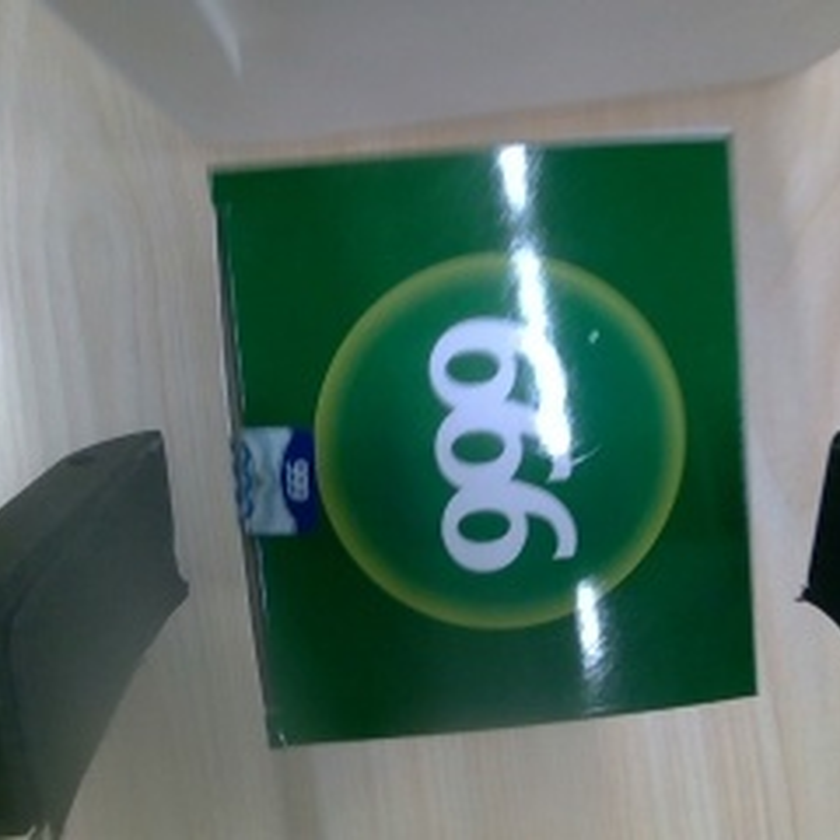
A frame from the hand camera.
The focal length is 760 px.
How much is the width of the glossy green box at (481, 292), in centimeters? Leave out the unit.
6.3
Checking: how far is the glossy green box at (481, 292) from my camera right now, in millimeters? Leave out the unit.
110
